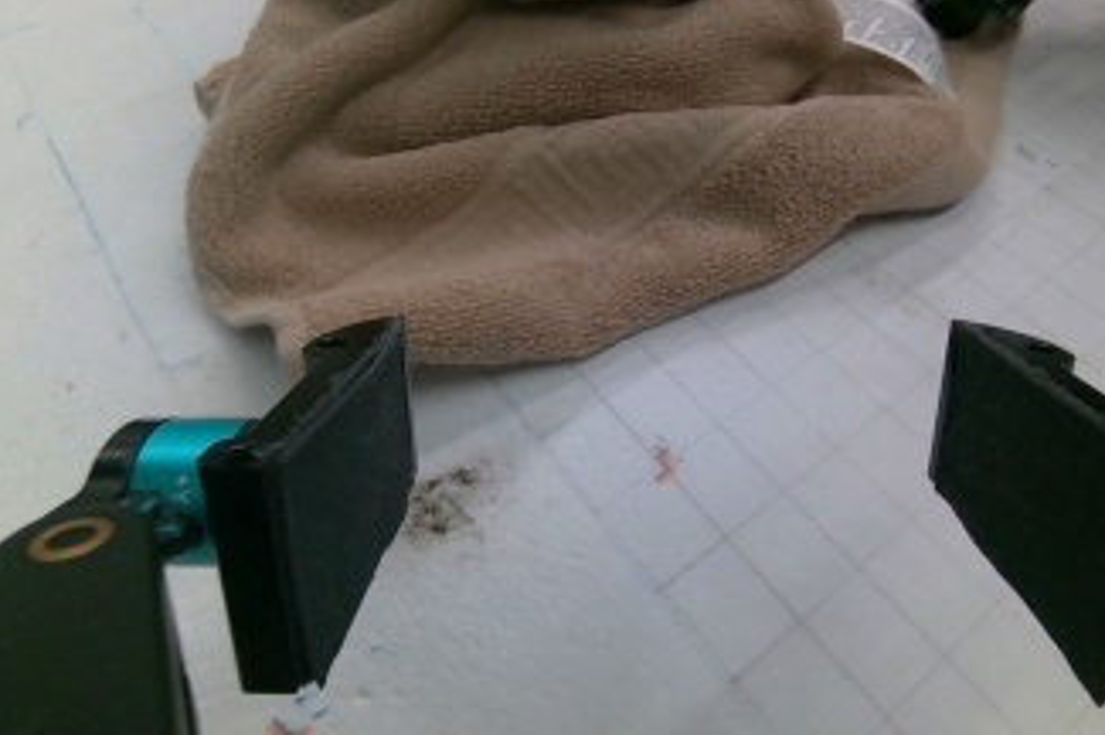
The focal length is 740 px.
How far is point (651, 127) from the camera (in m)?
0.215
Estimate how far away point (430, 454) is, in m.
0.183
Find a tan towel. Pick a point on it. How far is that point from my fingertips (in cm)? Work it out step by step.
Where the fingertips would meet: at (665, 375), depth ≈ 11.4 cm
Tan towel: at (562, 137), depth ≈ 21.9 cm
Ahead = object depth - fingertip depth = 21.9 - 11.4 = 10.5 cm
Right of the fingertips ≈ -2.1 cm
Down from the fingertips ≈ -6.4 cm
Distance = √(ahead² + right² + down²) = √(10.5² + (-2.1)² + (-6.4)²) = 12.5 cm
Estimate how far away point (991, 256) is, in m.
0.234
